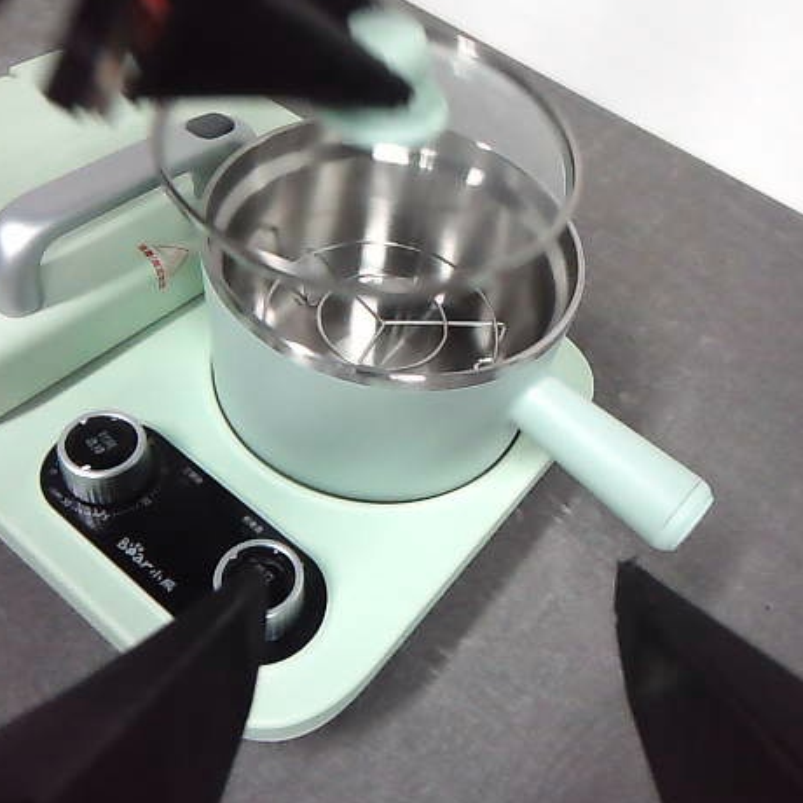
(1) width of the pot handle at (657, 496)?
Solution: Close to 1.1 inches.
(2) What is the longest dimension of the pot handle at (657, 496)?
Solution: Roughly 3.2 inches.
